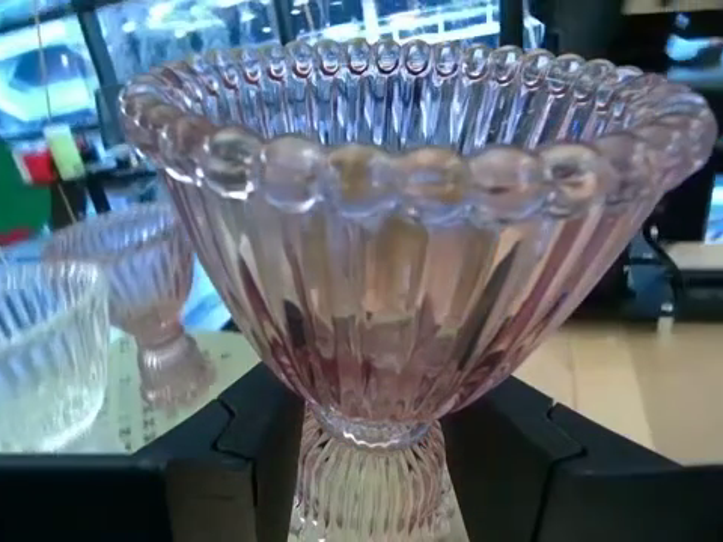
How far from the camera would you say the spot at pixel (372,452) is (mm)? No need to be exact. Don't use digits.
Eighty-seven millimetres.
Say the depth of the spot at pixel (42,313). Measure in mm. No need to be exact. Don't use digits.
One hundred seventy-two millimetres.
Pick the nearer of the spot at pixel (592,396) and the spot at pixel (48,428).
The spot at pixel (48,428).
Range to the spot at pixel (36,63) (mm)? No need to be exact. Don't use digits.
Three thousand four hundred sixty-eight millimetres.
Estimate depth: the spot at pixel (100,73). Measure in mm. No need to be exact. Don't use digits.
Three thousand four hundred eight millimetres.
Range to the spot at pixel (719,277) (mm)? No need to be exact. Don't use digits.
Four hundred eighty-six millimetres.
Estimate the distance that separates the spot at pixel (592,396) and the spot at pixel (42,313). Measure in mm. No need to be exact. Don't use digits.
Three hundred eighty-five millimetres.
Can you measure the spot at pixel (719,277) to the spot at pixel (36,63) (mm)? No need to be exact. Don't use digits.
Four thousand three hundred seventy millimetres.
